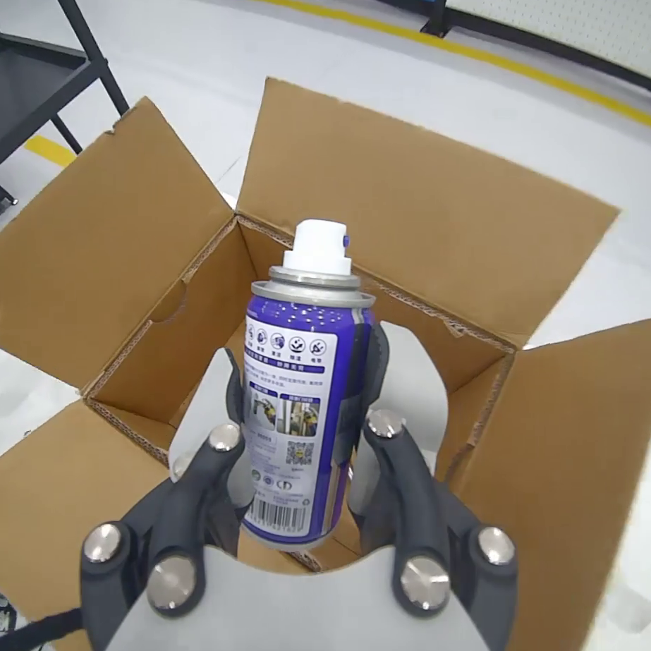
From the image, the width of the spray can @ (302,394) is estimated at 4 centimetres.
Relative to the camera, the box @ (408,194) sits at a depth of 28 centimetres.
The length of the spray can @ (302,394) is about 11 centimetres.
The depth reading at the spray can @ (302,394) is 10 centimetres.
